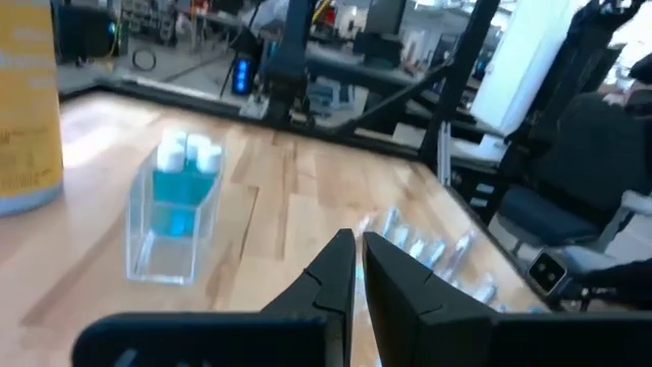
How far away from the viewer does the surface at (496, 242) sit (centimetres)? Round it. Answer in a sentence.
The distance between the lens and the surface at (496, 242) is 51 centimetres.
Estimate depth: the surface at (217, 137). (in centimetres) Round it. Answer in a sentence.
The depth of the surface at (217, 137) is 61 centimetres.
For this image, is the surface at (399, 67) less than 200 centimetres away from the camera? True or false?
True
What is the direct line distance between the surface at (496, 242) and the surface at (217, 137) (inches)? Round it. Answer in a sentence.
From the surface at (496, 242) to the surface at (217, 137) it is 20 inches.
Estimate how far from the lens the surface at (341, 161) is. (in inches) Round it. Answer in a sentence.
From the viewpoint of this photo, the surface at (341, 161) is 26 inches away.
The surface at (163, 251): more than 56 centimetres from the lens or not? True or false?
False
